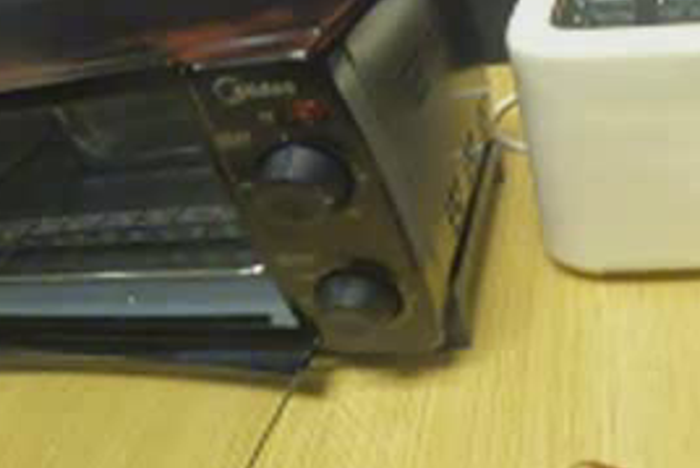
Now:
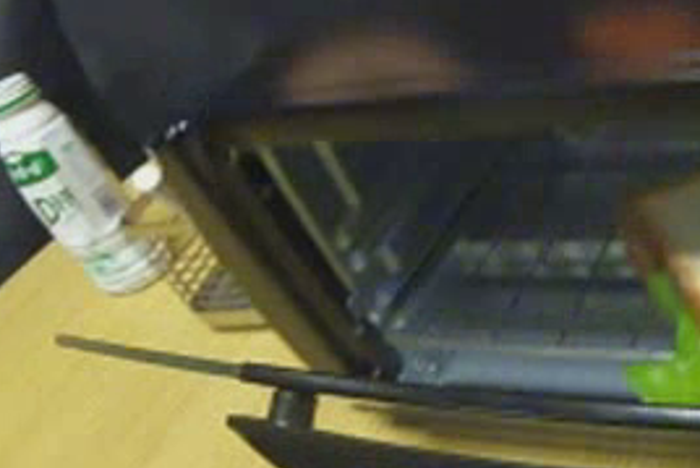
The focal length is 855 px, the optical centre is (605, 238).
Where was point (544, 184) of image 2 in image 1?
[56, 183]
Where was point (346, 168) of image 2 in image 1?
out of view
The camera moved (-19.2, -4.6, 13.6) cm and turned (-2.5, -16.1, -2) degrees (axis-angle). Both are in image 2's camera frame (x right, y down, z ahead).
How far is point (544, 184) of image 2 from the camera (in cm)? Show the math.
Match in image 1: (56, 183)
Lens distortion: too large to triangulate
Estimated depth ≈ 45.3 cm
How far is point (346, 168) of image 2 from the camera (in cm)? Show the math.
Match in image 1: out of view, so can't triangulate
Estimated depth ≈ 31.1 cm
